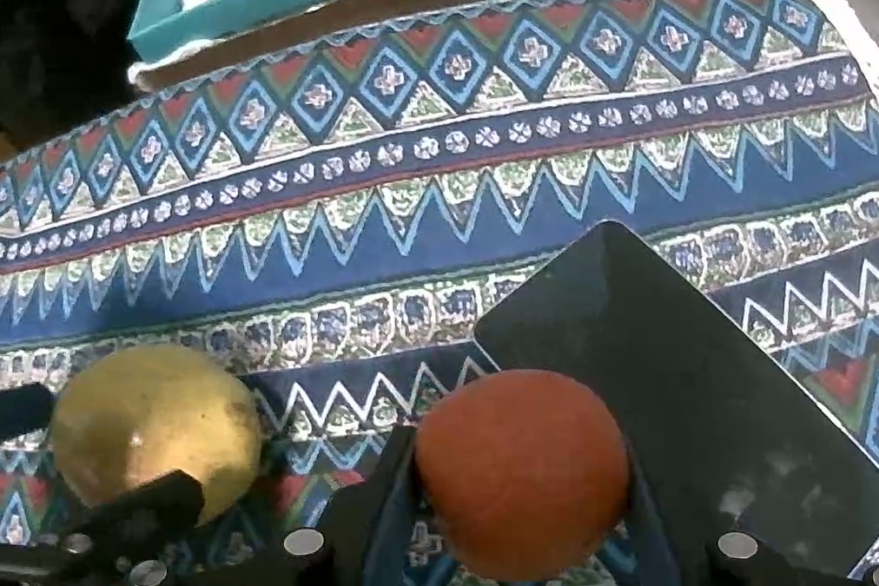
(1) Which direction on screen, down or up, brings the orange-red fruit seen at (x=520, y=454) to the patterned desk cloth seen at (x=317, y=215)?
Solution: up
(2) Is the orange-red fruit seen at (x=520, y=454) less than 0.028m wide from edge to edge? (Y/N)
Solution: N
(3) Using the patterned desk cloth seen at (x=317, y=215) as the anchor, say whether the yellow-green fruit seen at (x=153, y=411) is right or left of it in the image.
Solution: left
(4) Which way, left or right, should the orange-red fruit seen at (x=520, y=454) be dragged across the image to reach the patterned desk cloth seen at (x=317, y=215)?
Solution: left
(5) If the patterned desk cloth seen at (x=317, y=215) is the reference, is the orange-red fruit seen at (x=520, y=454) closer to the camera or farther away?
Solution: closer
(6) If a person carried the yellow-green fruit seen at (x=153, y=411) to the patterned desk cloth seen at (x=317, y=215), would they be moving it farther from the camera or closer to the camera?
Solution: farther
(7) To place the yellow-green fruit seen at (x=153, y=411) at the patterned desk cloth seen at (x=317, y=215), would a person move it down or up in the picture?
Solution: up
